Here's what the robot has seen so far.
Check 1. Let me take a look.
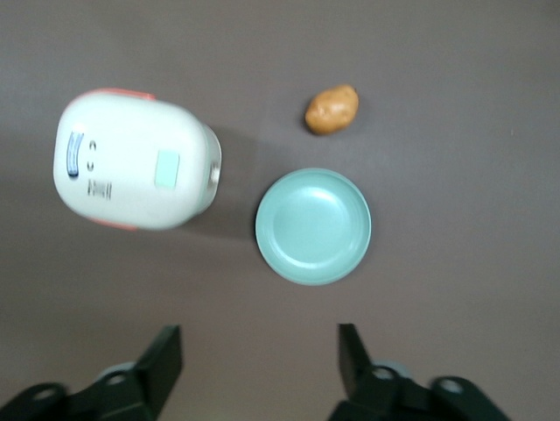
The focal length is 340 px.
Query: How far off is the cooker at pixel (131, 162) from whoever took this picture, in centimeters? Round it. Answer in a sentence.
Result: Seen from the camera, the cooker at pixel (131, 162) lies at a depth of 41 cm.
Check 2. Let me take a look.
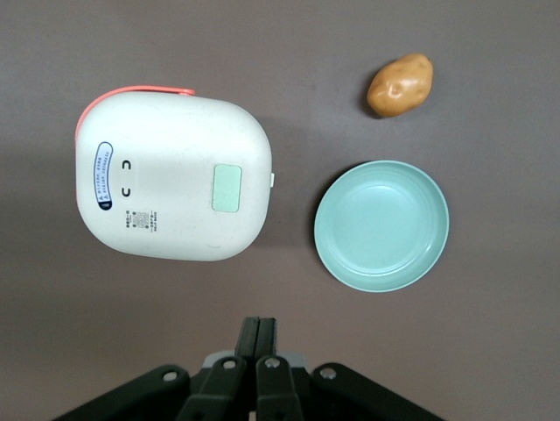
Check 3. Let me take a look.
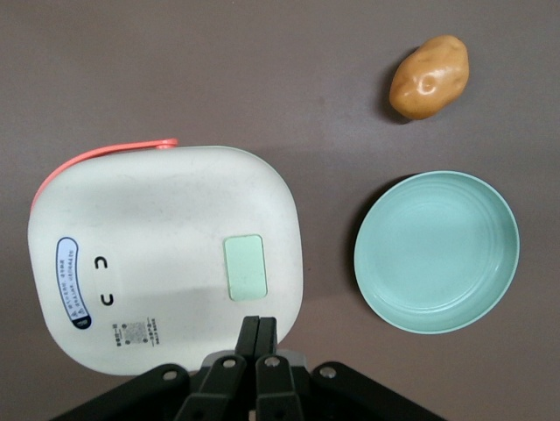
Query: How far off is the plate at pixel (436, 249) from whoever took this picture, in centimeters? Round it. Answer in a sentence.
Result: The photo places the plate at pixel (436, 249) at a depth of 41 cm.
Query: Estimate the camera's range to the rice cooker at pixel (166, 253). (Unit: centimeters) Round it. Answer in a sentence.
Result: The camera is separated from the rice cooker at pixel (166, 253) by 22 cm.
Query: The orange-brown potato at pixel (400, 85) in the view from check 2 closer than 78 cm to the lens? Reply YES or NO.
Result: YES
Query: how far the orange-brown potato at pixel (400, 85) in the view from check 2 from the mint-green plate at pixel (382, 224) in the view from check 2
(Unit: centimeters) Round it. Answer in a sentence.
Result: Measured point to point, the orange-brown potato at pixel (400, 85) in the view from check 2 and the mint-green plate at pixel (382, 224) in the view from check 2 are 20 cm apart.
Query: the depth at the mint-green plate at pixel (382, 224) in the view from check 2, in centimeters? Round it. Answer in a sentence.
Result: The camera depth at the mint-green plate at pixel (382, 224) in the view from check 2 is 51 cm.
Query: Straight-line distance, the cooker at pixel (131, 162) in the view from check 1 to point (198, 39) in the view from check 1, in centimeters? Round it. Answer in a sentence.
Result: The cooker at pixel (131, 162) in the view from check 1 and point (198, 39) in the view from check 1 sit about 29 cm from each other.
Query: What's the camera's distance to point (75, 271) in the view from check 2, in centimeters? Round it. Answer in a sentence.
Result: The depth of point (75, 271) in the view from check 2 is 53 cm.
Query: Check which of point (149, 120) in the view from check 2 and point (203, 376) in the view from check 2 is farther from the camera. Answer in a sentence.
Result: From the camera's viewpoint, the farther of point (149, 120) in the view from check 2 and point (203, 376) in the view from check 2 is point (149, 120) in the view from check 2.
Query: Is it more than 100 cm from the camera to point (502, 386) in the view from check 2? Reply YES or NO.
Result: NO
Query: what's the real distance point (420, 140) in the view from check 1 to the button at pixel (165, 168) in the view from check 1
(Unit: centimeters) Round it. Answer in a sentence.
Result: As the crow flies, point (420, 140) in the view from check 1 to the button at pixel (165, 168) in the view from check 1 is 42 cm.
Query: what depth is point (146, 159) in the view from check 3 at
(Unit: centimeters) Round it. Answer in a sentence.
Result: Point (146, 159) in the view from check 3 is at a depth of 22 cm.
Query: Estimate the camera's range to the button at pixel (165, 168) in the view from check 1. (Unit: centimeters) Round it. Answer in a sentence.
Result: Relative to the camera, the button at pixel (165, 168) in the view from check 1 sits at a depth of 41 cm.
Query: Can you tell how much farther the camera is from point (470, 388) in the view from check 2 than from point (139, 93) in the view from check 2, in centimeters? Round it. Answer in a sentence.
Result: Along the depth axis, point (470, 388) in the view from check 2 lies beyond point (139, 93) in the view from check 2 by 26 cm.
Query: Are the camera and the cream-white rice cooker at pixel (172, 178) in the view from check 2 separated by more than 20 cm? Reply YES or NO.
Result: YES
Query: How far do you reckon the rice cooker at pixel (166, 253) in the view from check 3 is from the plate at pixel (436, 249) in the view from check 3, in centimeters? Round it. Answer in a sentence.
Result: The direct distance between the rice cooker at pixel (166, 253) in the view from check 3 and the plate at pixel (436, 249) in the view from check 3 works out to 33 cm.
